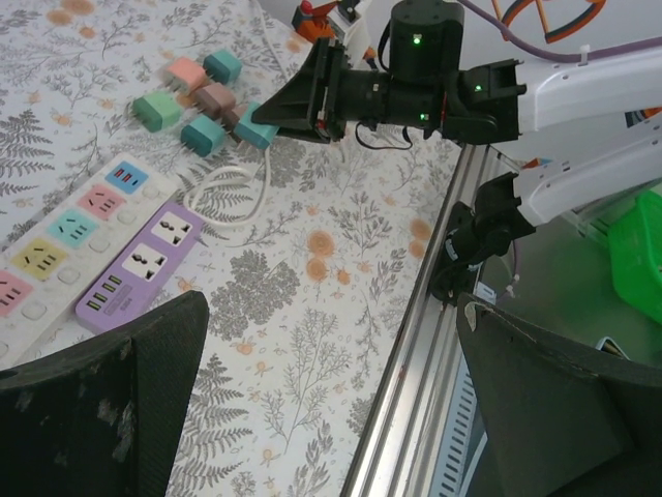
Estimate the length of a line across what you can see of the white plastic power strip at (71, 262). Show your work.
Actual size ~ 8.0 cm
Edge pixels: (32, 229), (93, 281)
Size in the image = sqrt((93 - 32)**2 + (281 - 229)**2) = 80 px
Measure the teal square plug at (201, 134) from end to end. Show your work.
Actual size ~ 4.6 cm
Edge pixels: (189, 124), (218, 147)
Size in the image = sqrt((218 - 189)**2 + (147 - 124)**2) = 37 px
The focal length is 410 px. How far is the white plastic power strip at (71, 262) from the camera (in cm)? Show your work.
Depth = focal length * actual size / size in the image = 410 * 8.0 / 80 = 41.0 cm
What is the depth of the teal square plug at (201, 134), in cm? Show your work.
Depth = focal length * actual size / size in the image = 410 * 4.6 / 37 = 51.0 cm
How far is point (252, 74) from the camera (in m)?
0.66
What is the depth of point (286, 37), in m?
0.74
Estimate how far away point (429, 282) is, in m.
0.60
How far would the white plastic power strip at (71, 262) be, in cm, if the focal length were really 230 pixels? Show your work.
Depth = focal length * actual size / size in the image = 230 * 8.0 / 80 = 23.0 cm
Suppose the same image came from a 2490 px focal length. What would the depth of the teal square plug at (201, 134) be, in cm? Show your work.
Depth = focal length * actual size / size in the image = 2490 * 4.6 / 37 = 309.6 cm
